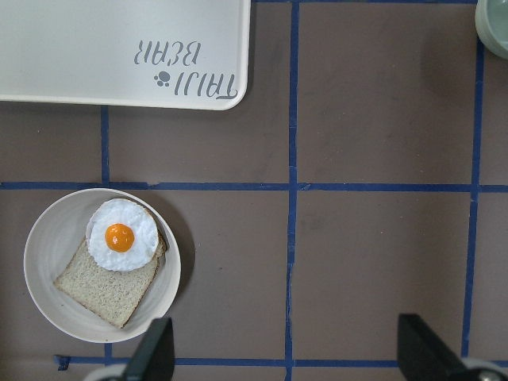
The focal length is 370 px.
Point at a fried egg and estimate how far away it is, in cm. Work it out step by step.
Location: (122, 234)
Edge pixels: (122, 198), (122, 270)
Size in the image = 270 - 198 = 72 px
Actual size ≈ 9.0 cm
Distance = focal length × actual size / size in the image = 370 × 9.0 / 72 = 46.2 cm
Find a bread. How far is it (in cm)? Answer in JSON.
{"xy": [112, 294], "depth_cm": 47.4}
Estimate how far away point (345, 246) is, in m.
0.48
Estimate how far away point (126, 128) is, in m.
0.48
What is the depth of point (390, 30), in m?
0.46
